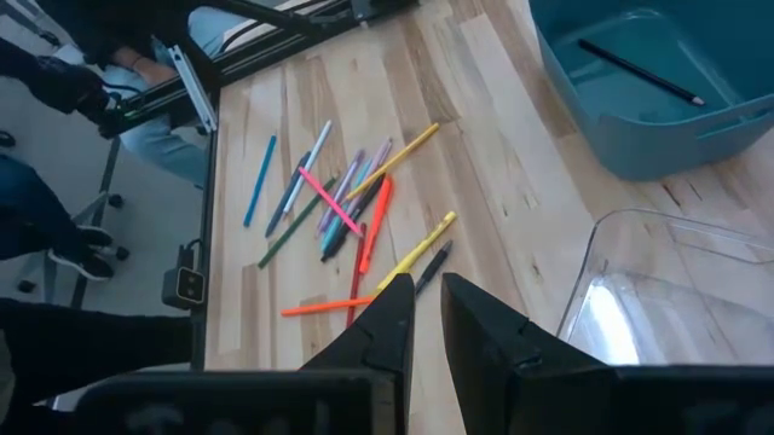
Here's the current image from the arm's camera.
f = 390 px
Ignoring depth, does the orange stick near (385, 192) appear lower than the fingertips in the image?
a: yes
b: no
b
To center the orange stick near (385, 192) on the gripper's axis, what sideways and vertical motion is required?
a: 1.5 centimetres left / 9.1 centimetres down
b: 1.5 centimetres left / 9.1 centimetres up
a
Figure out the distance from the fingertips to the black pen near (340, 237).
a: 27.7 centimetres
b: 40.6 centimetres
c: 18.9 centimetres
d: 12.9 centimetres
b
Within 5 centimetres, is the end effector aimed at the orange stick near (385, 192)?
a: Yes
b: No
b
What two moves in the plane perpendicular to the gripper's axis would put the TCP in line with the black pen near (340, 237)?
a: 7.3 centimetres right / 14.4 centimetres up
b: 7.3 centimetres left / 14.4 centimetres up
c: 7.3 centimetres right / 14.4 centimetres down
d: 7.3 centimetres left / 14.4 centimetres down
d
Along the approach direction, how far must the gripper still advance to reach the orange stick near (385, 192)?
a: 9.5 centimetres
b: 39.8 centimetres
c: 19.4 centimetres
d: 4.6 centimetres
b
